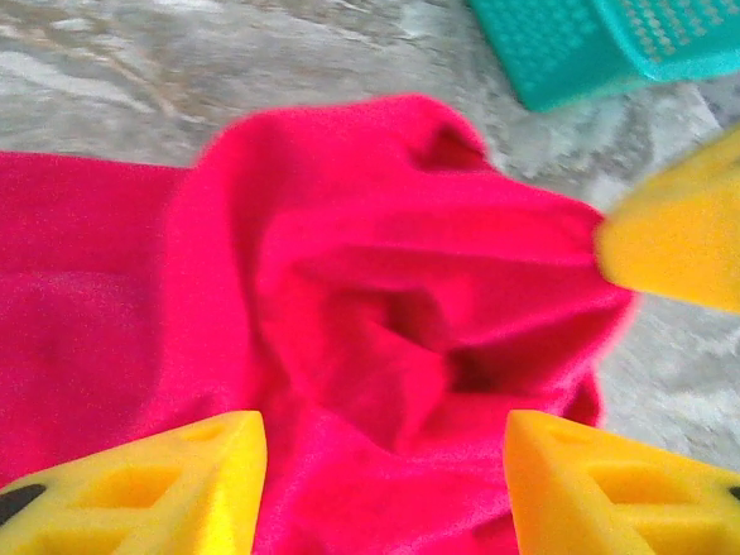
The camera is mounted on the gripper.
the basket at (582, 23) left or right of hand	right
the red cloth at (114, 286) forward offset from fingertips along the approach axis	12 cm
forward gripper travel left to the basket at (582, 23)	28 cm
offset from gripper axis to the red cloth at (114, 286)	12 cm to the left; 3 cm down
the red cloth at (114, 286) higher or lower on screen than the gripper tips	higher
